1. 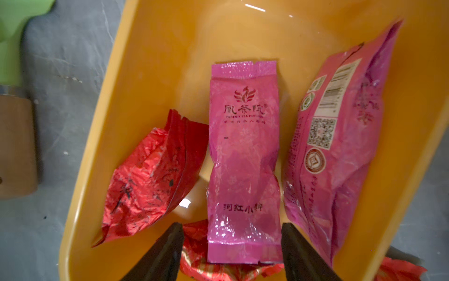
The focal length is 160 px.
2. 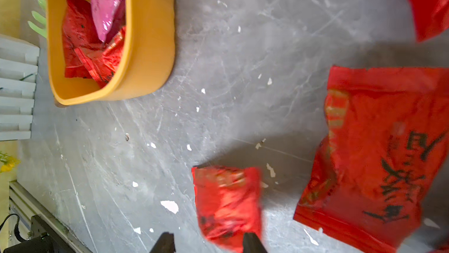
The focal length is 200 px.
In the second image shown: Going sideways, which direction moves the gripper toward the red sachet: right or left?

right

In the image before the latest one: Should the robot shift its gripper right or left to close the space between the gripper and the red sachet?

left

